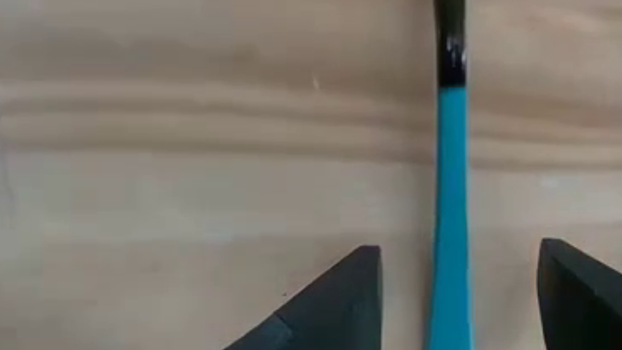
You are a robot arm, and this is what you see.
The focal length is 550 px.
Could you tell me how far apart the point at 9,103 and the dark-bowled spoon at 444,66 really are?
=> About 7.0 cm.
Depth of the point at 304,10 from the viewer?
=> About 9.0 cm.
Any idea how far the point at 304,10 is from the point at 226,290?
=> About 5.2 cm.
